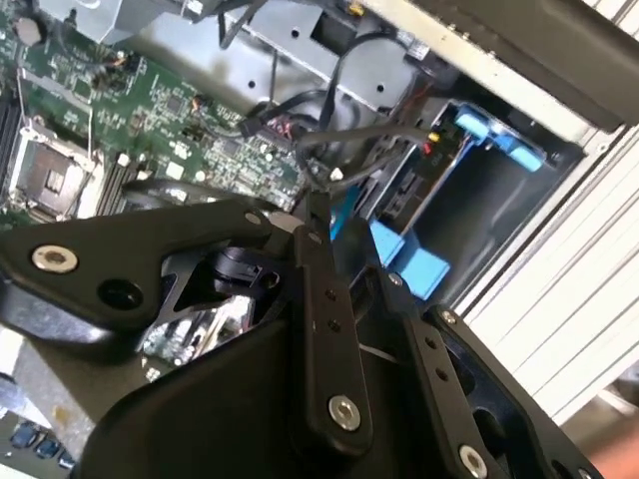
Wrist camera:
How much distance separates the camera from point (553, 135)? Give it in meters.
Approx. 0.191 m.
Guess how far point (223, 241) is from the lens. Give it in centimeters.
Approx. 9.5 cm.
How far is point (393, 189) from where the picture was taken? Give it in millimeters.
Approx. 220 mm.
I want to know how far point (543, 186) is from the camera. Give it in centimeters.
Approx. 20.7 cm.
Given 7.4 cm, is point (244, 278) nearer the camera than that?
No.
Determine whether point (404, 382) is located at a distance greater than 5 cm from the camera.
Yes.
